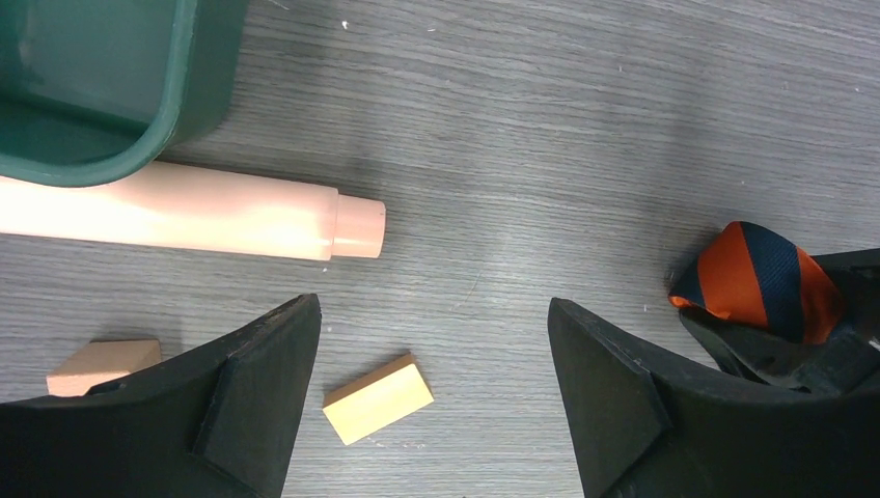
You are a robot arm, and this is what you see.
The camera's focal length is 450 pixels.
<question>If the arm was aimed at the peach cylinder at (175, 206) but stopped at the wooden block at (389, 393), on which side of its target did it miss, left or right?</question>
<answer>right</answer>
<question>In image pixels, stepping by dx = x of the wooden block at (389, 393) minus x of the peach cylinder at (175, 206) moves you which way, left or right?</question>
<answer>right</answer>
